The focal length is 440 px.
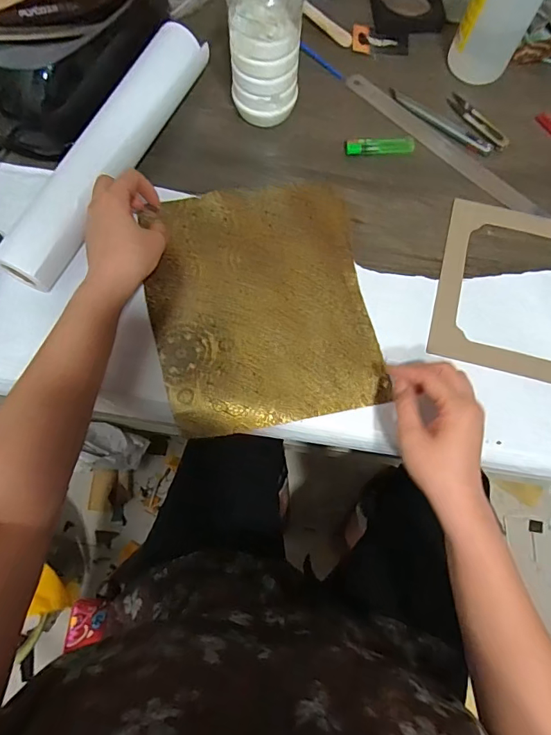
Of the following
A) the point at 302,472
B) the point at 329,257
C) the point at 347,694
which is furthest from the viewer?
the point at 302,472

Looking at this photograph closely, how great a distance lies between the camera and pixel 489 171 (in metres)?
0.536

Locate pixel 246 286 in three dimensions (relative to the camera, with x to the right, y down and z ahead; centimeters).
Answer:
(-3.2, -8.9, 48.4)

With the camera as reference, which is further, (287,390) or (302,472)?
(302,472)

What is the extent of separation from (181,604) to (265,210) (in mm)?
446

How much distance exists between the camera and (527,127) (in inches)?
21.67

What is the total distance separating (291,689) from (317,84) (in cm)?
63.3

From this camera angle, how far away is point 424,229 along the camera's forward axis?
51.5 centimetres

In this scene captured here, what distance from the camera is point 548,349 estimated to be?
1.572ft

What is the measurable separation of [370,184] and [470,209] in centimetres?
12.1

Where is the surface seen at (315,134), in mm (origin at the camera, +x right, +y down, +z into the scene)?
(51, -294, 553)

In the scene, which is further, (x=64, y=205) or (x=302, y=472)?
(x=302, y=472)

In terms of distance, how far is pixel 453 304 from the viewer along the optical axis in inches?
19.06

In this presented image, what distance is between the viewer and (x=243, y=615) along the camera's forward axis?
1.158 feet

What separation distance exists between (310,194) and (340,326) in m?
0.170

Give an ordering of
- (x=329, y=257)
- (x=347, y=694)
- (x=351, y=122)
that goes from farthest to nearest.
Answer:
(x=351, y=122) → (x=329, y=257) → (x=347, y=694)

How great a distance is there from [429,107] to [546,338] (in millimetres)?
325

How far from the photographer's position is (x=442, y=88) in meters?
0.569

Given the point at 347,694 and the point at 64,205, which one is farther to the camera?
the point at 64,205

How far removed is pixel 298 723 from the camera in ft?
0.770

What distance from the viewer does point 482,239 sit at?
0.506 m

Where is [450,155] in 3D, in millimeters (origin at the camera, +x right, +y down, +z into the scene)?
(214, -260, 536)

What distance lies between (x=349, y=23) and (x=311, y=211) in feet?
0.999
